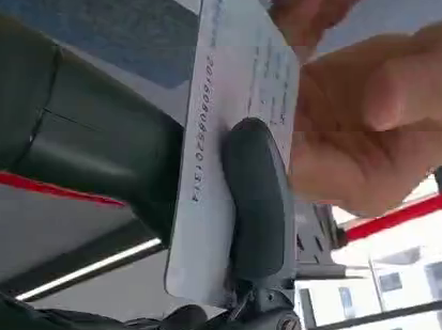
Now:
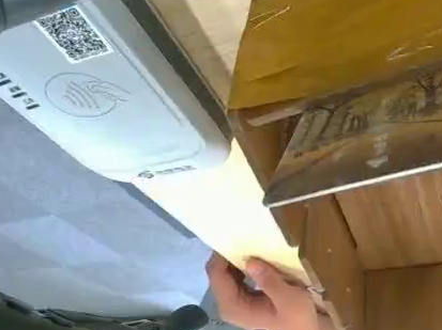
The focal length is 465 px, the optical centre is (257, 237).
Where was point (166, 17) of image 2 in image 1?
out of view
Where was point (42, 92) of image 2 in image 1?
out of view
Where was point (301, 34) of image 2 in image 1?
out of view
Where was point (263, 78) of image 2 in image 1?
out of view
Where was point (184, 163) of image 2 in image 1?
out of view
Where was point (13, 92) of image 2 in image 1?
out of view
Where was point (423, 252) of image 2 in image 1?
out of view
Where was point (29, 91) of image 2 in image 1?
out of view
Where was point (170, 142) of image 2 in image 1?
out of view
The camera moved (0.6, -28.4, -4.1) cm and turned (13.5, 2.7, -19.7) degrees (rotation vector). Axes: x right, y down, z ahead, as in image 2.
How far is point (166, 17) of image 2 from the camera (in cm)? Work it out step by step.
Match in image 1: out of view, so can't triangulate
Depth ≈ 19.6 cm
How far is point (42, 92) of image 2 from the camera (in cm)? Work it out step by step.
Match in image 1: out of view, so can't triangulate
Depth ≈ 20.6 cm
